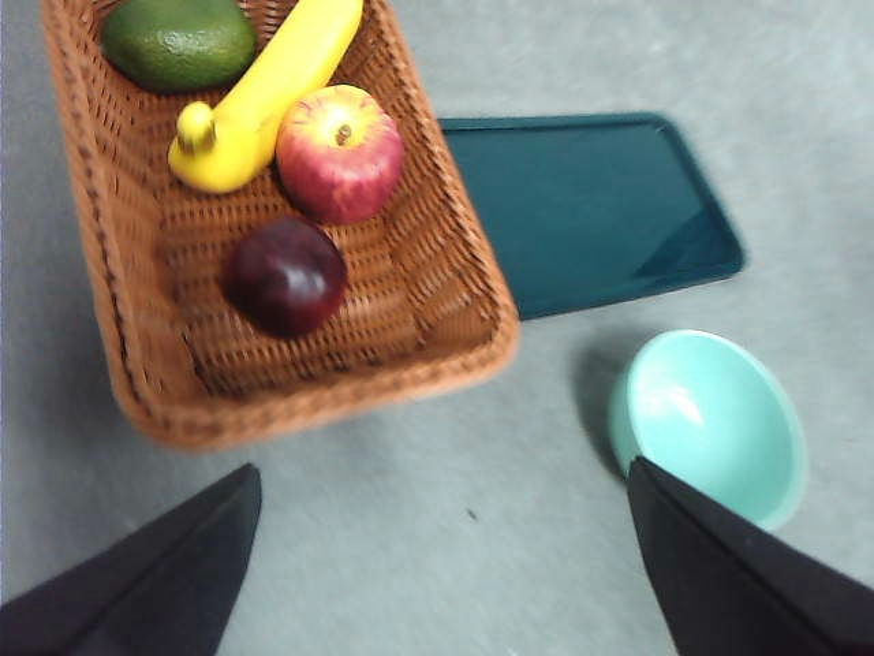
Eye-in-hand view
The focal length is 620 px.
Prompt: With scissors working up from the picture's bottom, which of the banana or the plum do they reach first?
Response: The plum.

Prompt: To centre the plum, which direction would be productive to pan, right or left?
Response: Left.

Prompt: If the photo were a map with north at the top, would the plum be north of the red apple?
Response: No.

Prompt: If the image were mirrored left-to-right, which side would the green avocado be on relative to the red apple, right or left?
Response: Right.

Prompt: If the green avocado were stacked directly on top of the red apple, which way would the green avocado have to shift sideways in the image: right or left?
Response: Right.

